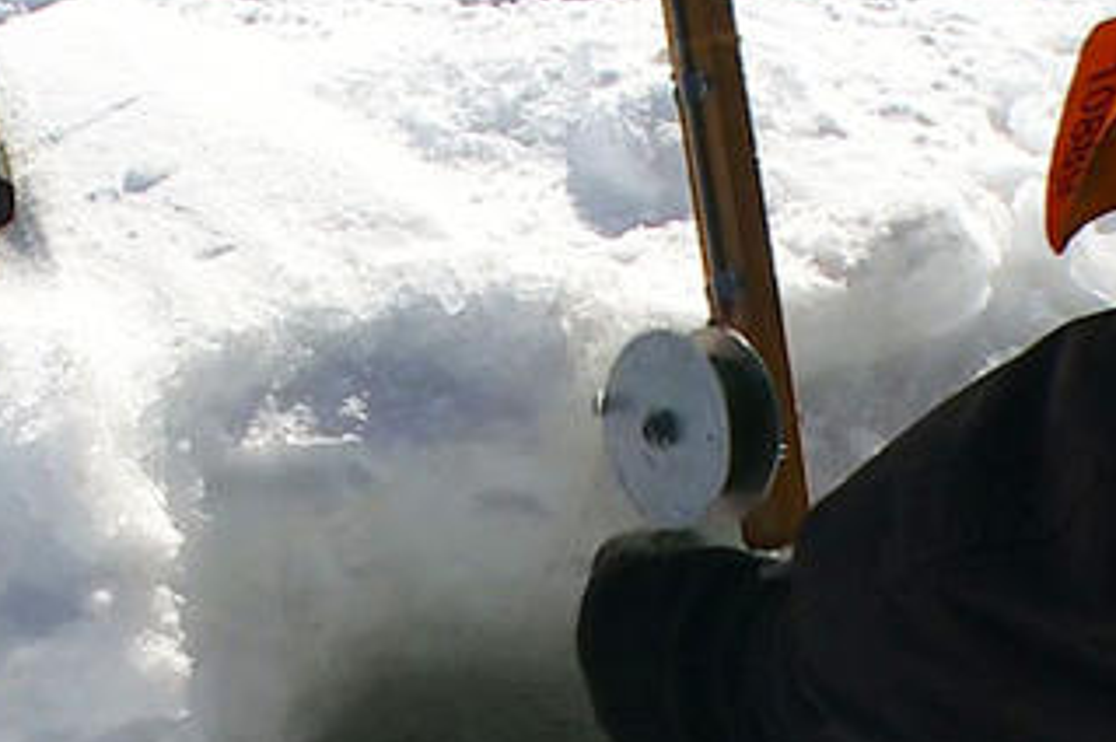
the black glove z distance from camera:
1.00 m
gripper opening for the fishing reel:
0.08 m
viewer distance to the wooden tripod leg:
1.10 m
